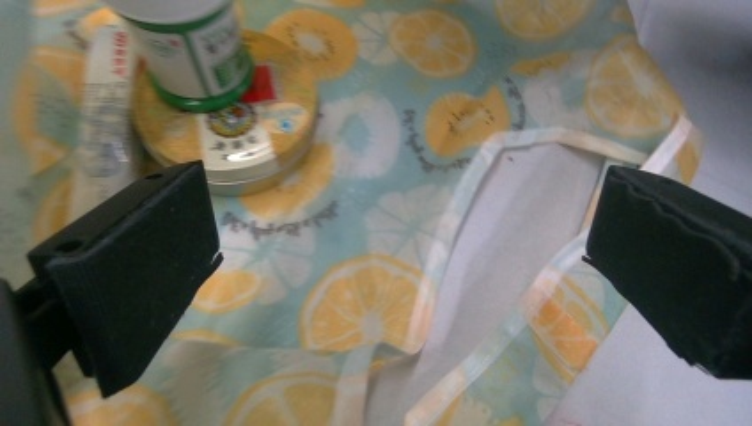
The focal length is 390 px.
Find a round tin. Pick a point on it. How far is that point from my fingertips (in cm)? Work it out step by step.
Where the fingertips would meet: pixel (393, 196), depth ≈ 10.8 cm
Round tin: pixel (249, 137), depth ≈ 14.6 cm
Forward = object depth − fingertip depth = 14.6 − 10.8 = 3.8 cm
Right of the fingertips ≈ -5.3 cm
Down from the fingertips ≈ -2.4 cm
Total distance = √(forward² + right² + down²) = √(3.8² + (-5.3)² + (-2.4)²) = 6.9 cm
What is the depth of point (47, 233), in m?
0.141
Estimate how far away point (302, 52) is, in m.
0.194
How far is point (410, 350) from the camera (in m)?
0.145
